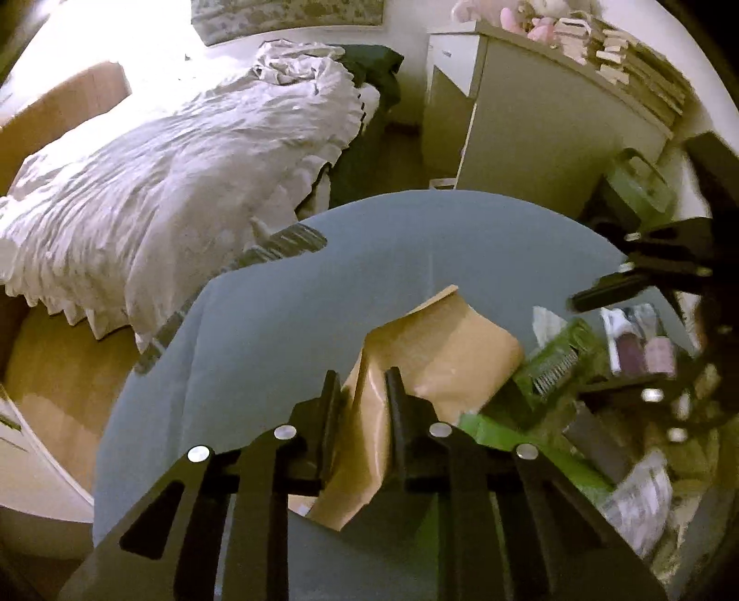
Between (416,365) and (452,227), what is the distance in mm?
132

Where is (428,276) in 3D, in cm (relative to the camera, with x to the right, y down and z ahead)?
(4.1, -2.1, 17.7)

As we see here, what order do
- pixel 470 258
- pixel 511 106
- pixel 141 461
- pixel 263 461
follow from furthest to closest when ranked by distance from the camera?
pixel 511 106, pixel 470 258, pixel 141 461, pixel 263 461

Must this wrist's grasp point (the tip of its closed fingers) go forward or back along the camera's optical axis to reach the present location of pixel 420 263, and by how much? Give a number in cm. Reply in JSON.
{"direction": "forward", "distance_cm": 5.2}

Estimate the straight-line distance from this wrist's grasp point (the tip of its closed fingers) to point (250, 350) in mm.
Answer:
61

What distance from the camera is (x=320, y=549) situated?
0.090m

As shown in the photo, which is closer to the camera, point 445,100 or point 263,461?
point 263,461

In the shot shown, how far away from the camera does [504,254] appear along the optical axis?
0.197 meters

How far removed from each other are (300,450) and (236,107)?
3.776 feet

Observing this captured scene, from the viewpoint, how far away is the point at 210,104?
2.810ft

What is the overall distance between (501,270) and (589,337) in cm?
8.0

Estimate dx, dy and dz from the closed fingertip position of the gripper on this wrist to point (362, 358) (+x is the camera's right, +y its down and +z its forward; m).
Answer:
(0.000, -0.014, -0.013)

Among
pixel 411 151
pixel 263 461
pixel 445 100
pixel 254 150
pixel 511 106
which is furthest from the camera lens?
pixel 411 151

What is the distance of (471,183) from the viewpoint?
612mm

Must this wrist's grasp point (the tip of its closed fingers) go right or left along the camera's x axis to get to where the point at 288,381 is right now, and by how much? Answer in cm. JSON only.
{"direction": "left", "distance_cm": 3.6}

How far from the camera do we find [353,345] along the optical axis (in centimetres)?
14.8

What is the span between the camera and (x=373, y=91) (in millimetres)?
869

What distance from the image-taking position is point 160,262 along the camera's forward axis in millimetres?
277

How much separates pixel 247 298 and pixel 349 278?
0.203ft

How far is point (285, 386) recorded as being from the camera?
0.432ft

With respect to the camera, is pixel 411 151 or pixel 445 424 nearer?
pixel 445 424

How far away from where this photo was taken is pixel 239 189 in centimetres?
33.0

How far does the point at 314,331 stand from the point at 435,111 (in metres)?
1.283

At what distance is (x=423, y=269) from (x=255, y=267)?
10.7 centimetres

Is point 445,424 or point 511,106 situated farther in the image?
point 511,106

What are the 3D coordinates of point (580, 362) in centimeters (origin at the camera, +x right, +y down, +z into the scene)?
(11.7, 2.9, 11.9)

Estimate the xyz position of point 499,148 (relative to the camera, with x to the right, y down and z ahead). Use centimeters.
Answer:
(30.6, -36.1, 51.5)
